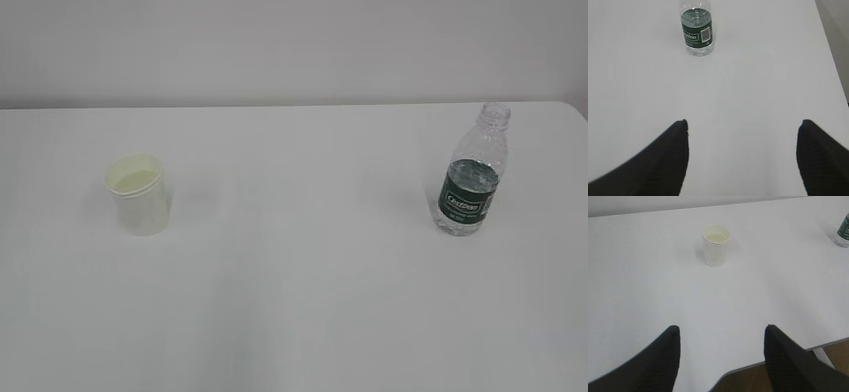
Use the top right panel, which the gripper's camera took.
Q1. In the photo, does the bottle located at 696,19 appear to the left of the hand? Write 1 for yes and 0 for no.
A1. 1

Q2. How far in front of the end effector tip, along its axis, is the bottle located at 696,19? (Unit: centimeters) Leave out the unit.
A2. 34.8

